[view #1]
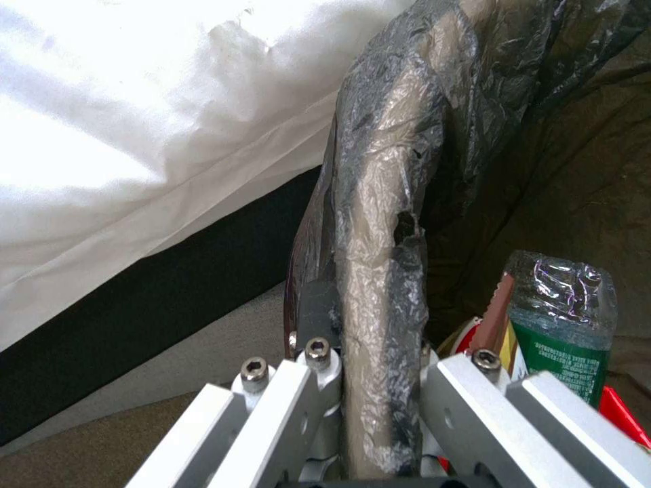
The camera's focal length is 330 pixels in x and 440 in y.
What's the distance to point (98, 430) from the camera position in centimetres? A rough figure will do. ~53 centimeters.
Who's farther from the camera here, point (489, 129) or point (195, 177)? Point (195, 177).
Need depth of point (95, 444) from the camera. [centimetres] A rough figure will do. ~52 centimeters.
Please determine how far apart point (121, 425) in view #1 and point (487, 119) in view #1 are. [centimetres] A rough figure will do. ~62 centimeters.
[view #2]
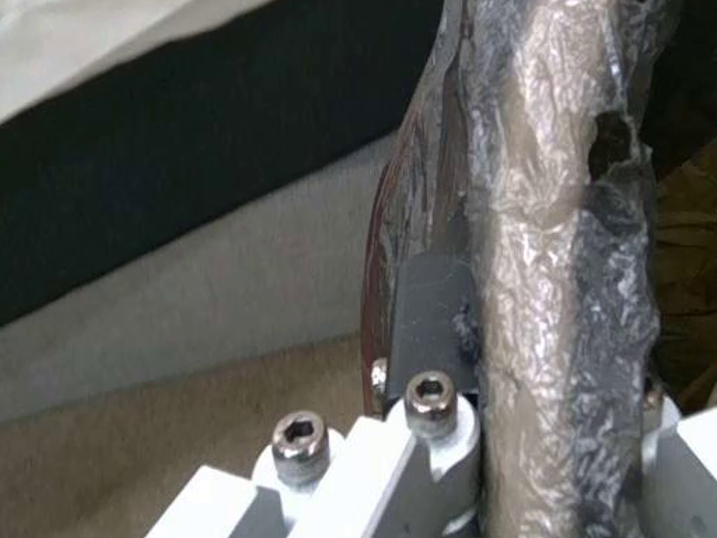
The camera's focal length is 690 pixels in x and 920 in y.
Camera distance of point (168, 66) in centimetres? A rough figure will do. ~47 centimeters.
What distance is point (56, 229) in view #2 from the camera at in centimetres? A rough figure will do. ~51 centimeters.
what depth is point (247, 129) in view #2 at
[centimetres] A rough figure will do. ~52 centimeters.
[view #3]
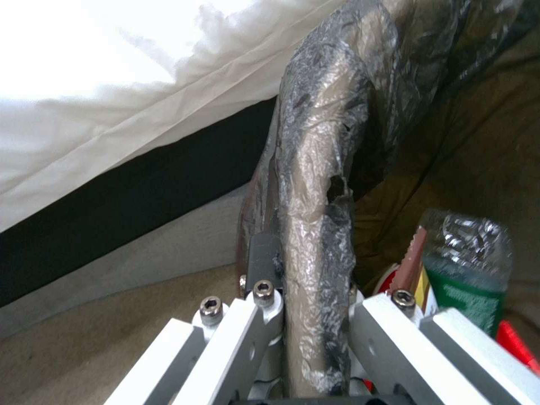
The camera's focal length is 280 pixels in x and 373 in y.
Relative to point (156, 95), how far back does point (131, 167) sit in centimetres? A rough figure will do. ~10 centimeters.
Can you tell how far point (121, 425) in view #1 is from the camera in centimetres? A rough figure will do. ~54 centimeters.
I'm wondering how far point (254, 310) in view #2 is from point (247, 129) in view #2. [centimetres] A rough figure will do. ~19 centimeters.
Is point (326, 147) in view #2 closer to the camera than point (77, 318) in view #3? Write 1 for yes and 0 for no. 1
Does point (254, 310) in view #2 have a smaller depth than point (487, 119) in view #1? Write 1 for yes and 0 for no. 0
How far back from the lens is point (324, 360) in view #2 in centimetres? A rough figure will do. ~72 centimeters.
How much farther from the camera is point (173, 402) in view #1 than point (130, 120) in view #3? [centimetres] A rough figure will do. 17 centimeters.
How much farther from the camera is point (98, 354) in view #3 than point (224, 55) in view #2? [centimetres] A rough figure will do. 14 centimeters.
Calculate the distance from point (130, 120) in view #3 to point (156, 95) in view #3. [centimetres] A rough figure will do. ~5 centimeters.
